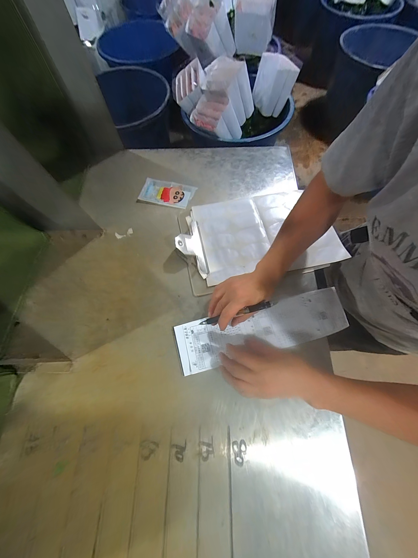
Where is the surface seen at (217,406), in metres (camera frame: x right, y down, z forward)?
(0.016, 0.228, 0.338)

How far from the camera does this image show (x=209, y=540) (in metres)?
0.276

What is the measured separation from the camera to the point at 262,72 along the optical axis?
1.055 metres

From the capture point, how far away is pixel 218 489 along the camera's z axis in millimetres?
298

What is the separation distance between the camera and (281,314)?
1.276ft

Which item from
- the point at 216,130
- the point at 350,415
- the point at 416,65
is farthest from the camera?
the point at 216,130

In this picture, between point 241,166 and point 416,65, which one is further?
point 241,166

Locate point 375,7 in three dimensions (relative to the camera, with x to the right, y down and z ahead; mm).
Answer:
(1292, -2108, 1470)

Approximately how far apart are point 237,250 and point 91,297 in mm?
347

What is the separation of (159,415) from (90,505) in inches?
6.01

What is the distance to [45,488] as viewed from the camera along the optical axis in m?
0.303

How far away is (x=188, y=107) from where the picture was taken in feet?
3.370

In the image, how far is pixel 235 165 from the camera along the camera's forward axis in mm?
543

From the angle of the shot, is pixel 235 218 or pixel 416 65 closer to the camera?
pixel 416 65

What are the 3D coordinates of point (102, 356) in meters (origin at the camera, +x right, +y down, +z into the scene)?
(-0.210, 0.152, 0.372)

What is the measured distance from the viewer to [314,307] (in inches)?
15.64

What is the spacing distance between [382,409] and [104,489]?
43.3 cm

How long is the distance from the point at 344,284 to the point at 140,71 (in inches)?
69.04

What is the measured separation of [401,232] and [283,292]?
0.657ft

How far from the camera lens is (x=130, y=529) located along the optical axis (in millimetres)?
285

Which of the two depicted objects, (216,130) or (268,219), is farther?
(216,130)

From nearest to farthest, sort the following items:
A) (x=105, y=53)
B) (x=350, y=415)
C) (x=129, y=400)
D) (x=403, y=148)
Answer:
(x=403, y=148), (x=350, y=415), (x=129, y=400), (x=105, y=53)

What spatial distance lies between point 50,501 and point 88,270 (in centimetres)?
39.6
